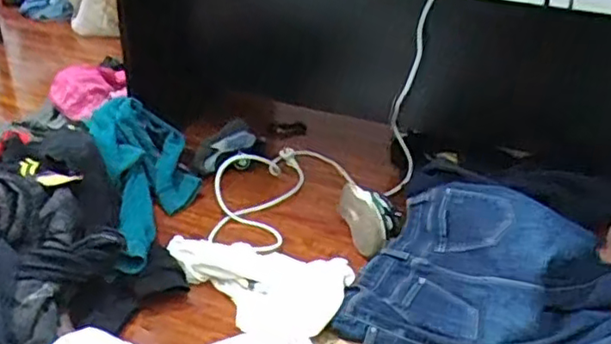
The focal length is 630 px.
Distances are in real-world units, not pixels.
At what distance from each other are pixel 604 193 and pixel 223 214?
79.6 cm

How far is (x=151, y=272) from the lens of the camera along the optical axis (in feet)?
3.617

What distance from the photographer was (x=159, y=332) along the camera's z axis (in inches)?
40.89

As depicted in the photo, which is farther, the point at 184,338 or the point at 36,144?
the point at 36,144

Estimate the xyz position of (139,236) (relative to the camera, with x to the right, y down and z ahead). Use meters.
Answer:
(-0.301, 0.116, 1.142)

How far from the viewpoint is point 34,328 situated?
896 millimetres

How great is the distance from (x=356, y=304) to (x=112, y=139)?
67.1 centimetres

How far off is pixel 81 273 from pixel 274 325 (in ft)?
1.039

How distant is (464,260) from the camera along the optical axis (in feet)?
3.558

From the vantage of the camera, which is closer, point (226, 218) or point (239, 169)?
point (226, 218)

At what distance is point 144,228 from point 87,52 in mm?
1643

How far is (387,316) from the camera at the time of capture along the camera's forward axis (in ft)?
3.248

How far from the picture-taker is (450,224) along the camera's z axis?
1.123 meters

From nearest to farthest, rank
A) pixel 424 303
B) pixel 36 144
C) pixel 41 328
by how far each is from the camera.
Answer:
1. pixel 41 328
2. pixel 424 303
3. pixel 36 144

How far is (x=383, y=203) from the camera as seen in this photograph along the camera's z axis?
1.322 metres

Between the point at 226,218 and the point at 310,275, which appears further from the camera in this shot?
the point at 226,218

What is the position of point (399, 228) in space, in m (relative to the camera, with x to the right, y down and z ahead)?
(0.185, 0.111, 1.236)

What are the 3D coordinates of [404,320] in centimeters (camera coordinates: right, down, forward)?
(15.7, 23.4, 99.3)

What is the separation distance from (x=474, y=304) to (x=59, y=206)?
0.723 m

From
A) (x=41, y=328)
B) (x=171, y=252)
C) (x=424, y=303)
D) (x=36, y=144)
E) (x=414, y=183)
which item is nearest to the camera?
(x=41, y=328)

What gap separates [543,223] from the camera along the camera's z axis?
1089mm

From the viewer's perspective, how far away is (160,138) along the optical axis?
1412 millimetres

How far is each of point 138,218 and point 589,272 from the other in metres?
0.822
